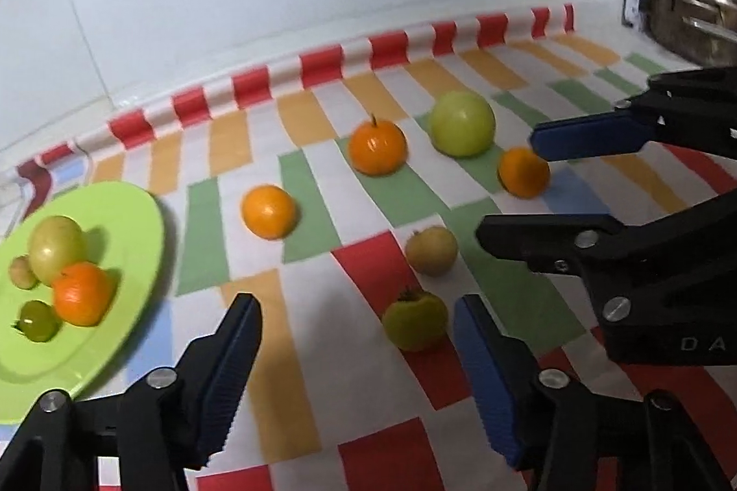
**Question:** For a two-finger grasp, how wide is the small orange at (269, 211)?
**Answer:** 3.5 cm

**Question:** What's the range from the camera to the large yellow-green fruit at (56, 240)?
**Answer:** 21.0 cm

**Question:** Tell me the distance between the camera and the small orange at (269, 211).
**Answer:** 23.1 cm

**Question:** Give me the depth of the green apple at (460, 120).
**Answer:** 26.1 cm

